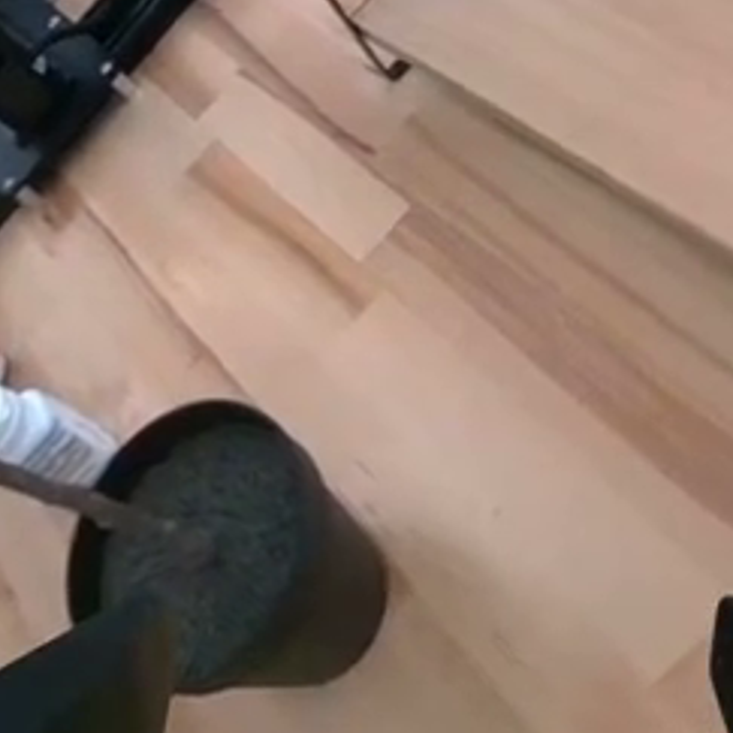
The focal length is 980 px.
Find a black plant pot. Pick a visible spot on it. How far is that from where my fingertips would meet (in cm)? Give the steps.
Where the fingertips would meet: pixel (457, 629), depth: about 10.9 cm
Black plant pot: pixel (279, 598), depth: about 36.1 cm
Forward = object depth - fingertip depth = 36.1 - 10.9 = 25.2 cm
Right of the fingertips: about -4.1 cm
Down from the fingertips: about 3.2 cm
Straight-line distance = sqrt(forward^2 + right^2 + down^2) = sqrt(25.2^2 + (-4.1)^2 + 3.2^2) = 25.7 cm
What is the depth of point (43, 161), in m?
0.712
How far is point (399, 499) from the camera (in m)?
0.463
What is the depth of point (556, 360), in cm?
44.7
